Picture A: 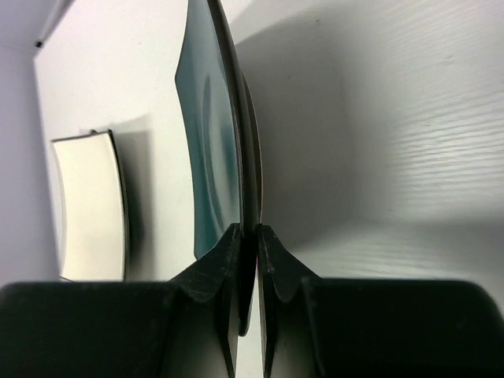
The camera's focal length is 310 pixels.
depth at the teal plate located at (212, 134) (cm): 17
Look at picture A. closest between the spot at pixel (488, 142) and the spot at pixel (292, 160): spot at pixel (488, 142)
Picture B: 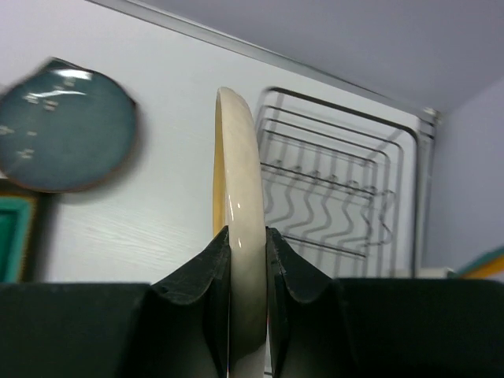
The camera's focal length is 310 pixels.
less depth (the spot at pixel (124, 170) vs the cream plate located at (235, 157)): cream plate located at (235, 157)
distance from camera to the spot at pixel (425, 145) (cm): 63
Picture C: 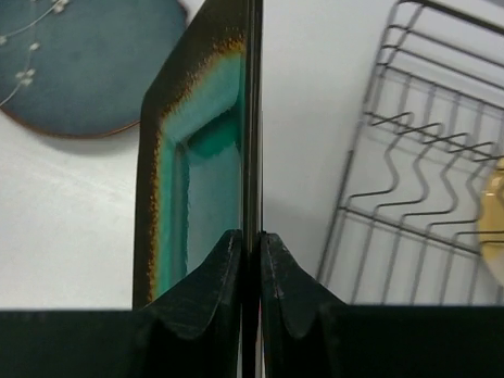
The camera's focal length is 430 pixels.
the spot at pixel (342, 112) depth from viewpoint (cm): 48
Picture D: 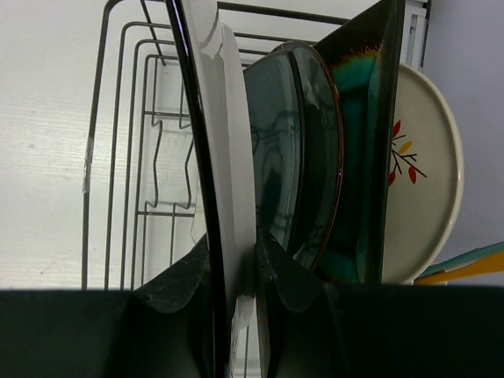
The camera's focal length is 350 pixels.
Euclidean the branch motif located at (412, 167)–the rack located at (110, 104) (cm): 31
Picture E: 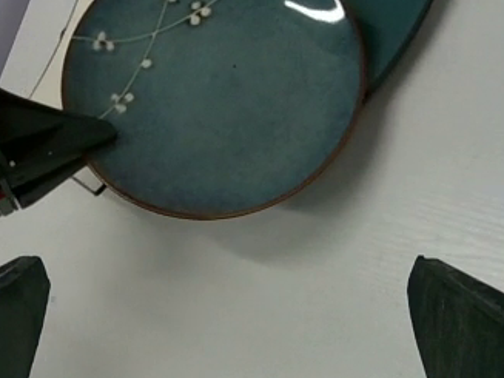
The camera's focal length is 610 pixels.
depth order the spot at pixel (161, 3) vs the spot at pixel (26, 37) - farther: spot at pixel (26, 37)
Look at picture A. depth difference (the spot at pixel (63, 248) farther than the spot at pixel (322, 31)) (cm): 27
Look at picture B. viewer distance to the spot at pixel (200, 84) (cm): 56
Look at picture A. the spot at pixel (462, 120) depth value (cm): 15
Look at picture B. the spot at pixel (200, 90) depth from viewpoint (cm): 56
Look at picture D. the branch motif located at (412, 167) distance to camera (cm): 26
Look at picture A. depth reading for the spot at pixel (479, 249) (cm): 15
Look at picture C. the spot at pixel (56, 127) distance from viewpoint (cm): 40
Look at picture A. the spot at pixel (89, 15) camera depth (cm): 43
